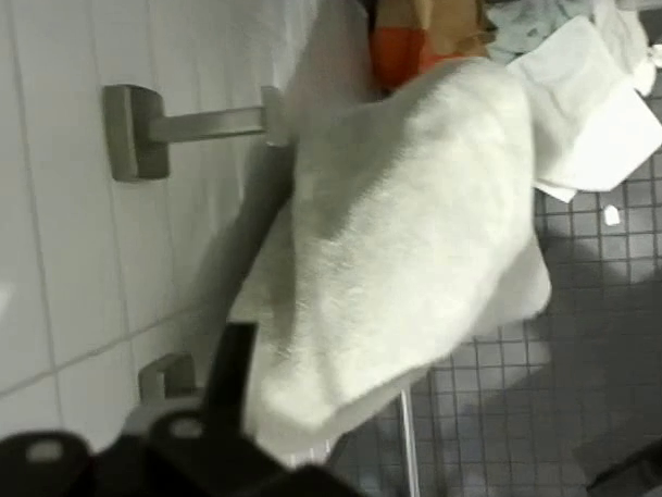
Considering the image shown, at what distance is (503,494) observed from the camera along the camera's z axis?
5.720ft

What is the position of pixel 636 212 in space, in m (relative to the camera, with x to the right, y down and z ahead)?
(0.610, -0.071, 1.596)

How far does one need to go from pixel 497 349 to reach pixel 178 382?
1.35 metres

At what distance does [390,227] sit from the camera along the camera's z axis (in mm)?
488

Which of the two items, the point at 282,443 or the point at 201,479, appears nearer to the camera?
the point at 201,479

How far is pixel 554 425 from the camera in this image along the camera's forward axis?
67.11 inches

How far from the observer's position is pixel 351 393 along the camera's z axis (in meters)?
0.47

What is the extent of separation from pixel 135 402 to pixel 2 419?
0.12 m

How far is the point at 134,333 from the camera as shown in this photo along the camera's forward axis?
0.43m

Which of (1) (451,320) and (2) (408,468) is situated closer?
(1) (451,320)

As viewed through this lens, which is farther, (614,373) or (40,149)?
(614,373)

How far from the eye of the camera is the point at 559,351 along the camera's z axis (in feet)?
5.54

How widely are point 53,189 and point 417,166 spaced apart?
226mm

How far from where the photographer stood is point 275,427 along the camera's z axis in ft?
1.44

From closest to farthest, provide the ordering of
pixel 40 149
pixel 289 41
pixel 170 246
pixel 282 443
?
pixel 40 149 < pixel 282 443 < pixel 170 246 < pixel 289 41

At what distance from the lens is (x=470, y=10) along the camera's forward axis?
1366 mm

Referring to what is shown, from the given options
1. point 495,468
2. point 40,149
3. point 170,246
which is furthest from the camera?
point 495,468

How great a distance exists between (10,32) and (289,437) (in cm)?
24.9

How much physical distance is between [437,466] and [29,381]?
154.0cm

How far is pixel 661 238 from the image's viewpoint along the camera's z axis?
1587 millimetres

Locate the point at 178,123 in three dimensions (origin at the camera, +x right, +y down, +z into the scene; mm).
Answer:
(-82, -67, 430)

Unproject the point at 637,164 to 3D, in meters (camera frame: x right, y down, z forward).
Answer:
(0.601, -0.164, 1.571)

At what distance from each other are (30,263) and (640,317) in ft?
4.93
